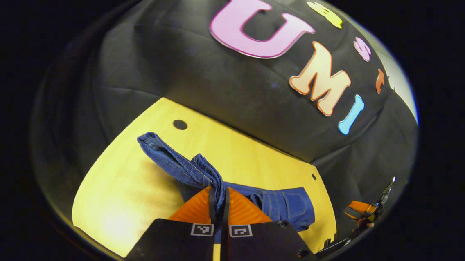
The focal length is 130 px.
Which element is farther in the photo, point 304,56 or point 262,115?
point 262,115

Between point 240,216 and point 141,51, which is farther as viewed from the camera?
point 141,51

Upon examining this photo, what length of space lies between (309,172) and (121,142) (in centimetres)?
88.5

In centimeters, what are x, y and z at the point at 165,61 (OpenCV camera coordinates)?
(-22.6, -28.0, 35.3)

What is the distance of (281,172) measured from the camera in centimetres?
50.9

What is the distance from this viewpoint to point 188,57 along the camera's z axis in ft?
1.162

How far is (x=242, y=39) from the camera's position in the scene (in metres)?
0.305

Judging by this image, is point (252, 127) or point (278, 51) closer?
point (278, 51)

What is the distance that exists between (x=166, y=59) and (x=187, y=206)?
479mm

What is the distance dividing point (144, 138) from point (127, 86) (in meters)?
0.425

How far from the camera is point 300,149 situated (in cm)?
63.2

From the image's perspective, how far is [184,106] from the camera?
0.514 m

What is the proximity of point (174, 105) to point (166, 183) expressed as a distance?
1.195 feet

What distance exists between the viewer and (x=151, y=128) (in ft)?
1.098

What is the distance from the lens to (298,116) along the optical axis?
50.1cm

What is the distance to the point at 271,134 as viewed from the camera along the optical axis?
0.565m

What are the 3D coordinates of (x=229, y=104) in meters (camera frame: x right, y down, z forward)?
(-0.007, -0.112, 0.474)
